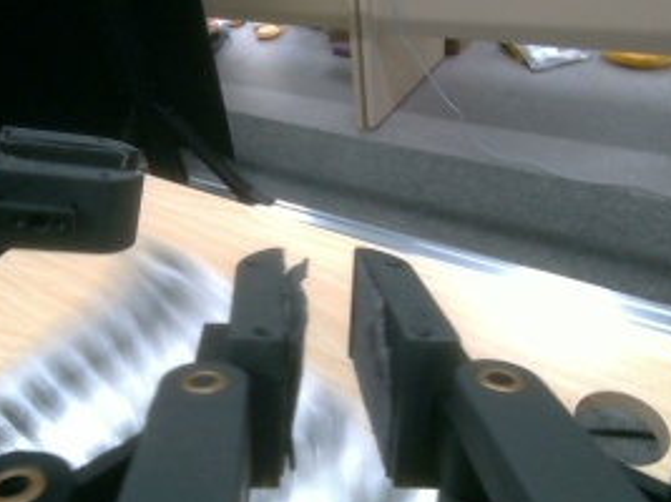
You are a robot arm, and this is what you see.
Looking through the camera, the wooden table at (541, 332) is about 15.8 inches away.
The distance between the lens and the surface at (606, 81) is 71.8 inches.
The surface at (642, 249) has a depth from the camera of 51.1 inches.
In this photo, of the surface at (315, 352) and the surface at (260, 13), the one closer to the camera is the surface at (315, 352).
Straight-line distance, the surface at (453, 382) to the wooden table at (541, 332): 13.9 inches.
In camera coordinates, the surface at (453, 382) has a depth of 2.9 inches.
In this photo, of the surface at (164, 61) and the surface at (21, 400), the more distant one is the surface at (164, 61).
